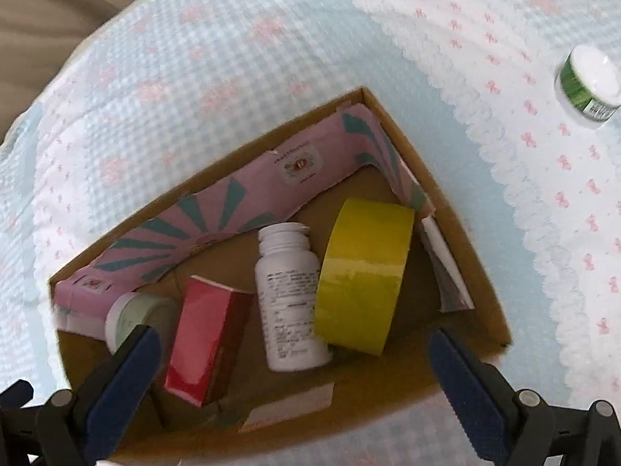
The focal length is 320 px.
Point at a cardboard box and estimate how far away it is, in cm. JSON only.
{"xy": [473, 258], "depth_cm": 13.7}
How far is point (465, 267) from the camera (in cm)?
14.3
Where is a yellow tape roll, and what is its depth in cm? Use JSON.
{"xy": [364, 277], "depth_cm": 15.6}
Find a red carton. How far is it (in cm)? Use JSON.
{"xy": [208, 339], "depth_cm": 23.4}
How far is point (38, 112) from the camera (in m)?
0.498
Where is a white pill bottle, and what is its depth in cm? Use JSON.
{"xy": [288, 295], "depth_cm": 21.4}
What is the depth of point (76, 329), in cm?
23.5
